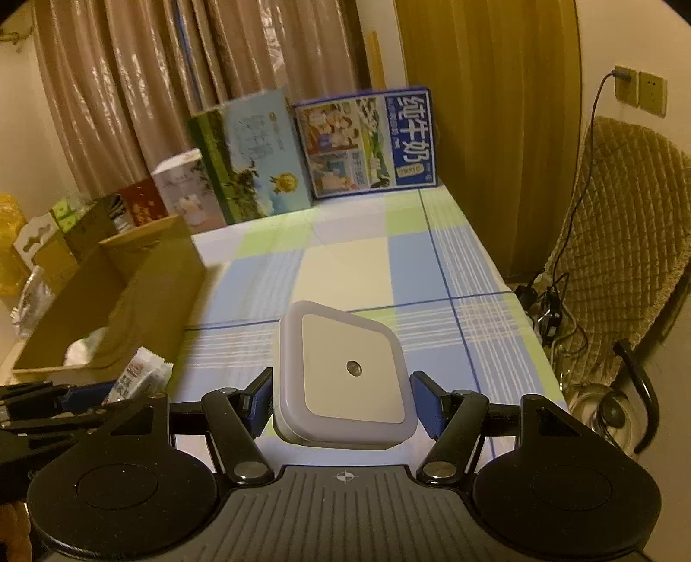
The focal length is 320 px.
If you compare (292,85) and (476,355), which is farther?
(292,85)

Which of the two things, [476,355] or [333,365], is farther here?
[476,355]

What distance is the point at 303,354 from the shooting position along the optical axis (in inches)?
4.54

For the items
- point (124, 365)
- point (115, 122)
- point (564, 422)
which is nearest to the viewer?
point (564, 422)

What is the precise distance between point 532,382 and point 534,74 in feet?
2.452

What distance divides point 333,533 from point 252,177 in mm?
685

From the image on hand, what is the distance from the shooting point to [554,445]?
0.189ft

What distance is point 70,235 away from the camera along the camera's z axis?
3.065 ft

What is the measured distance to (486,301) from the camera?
15.67 inches

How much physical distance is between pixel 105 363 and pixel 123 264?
359mm

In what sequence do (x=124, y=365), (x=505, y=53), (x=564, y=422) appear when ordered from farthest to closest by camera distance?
(x=505, y=53), (x=124, y=365), (x=564, y=422)

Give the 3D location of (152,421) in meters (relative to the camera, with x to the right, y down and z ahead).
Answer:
(-0.049, 0.031, 0.068)

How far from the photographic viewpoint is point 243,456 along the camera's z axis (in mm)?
62

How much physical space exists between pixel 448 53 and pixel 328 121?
1.078 feet

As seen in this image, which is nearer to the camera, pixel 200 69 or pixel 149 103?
pixel 200 69

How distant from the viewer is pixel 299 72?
120.5cm

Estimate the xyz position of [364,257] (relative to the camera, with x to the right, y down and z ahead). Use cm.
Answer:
(3.2, -6.8, 51.6)

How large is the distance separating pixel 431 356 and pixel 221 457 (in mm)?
319

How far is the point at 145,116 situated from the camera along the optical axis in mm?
1237

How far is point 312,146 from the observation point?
62.9 cm

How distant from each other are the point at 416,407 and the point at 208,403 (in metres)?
0.078

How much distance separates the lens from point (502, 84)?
1.910 ft

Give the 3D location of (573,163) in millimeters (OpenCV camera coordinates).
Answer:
(667, -395, 703)
